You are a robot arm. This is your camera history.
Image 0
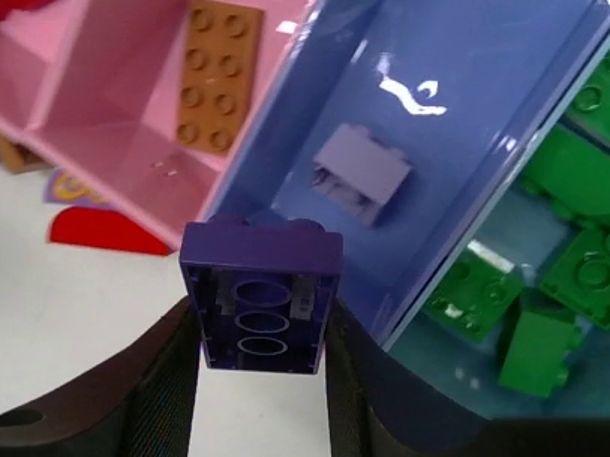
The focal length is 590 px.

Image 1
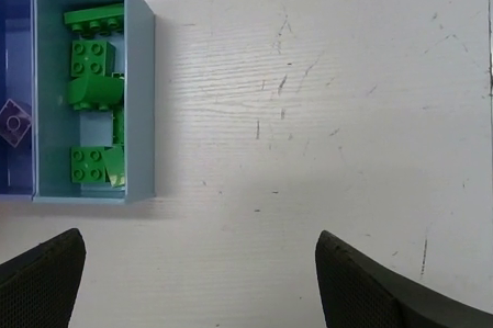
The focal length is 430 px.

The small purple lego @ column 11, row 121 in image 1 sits 38.6 cm from the camera.
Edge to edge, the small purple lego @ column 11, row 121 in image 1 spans 3.1 cm.
